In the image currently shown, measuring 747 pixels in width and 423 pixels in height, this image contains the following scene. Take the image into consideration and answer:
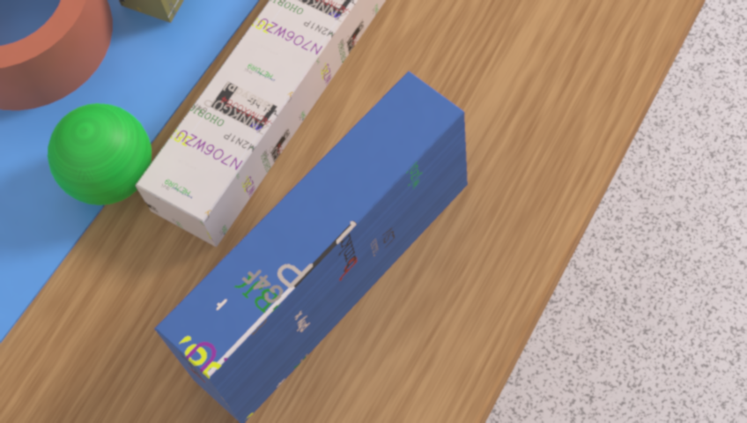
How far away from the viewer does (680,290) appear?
50.91 inches

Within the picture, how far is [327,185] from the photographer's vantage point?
0.605 m

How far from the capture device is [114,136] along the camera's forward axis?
26.17 inches

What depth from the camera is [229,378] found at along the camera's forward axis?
1.940 ft

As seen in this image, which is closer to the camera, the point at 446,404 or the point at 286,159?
the point at 446,404

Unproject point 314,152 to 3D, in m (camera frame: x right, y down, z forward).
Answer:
(-0.034, -0.034, 0.711)

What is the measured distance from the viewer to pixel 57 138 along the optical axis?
2.193ft

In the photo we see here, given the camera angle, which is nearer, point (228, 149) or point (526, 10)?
point (228, 149)

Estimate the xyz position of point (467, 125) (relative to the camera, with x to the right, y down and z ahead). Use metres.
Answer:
(0.054, -0.049, 0.710)

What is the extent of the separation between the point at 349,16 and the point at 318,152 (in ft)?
0.263

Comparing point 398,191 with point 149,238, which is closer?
point 398,191

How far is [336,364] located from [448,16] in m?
0.225

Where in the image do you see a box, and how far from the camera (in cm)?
(321, 248), 59.2 cm

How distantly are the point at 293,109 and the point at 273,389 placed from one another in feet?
0.521

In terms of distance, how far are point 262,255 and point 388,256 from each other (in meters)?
0.093

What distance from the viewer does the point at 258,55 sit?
69.9 centimetres

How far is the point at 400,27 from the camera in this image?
741mm

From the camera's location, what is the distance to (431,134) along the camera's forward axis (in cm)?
61.2
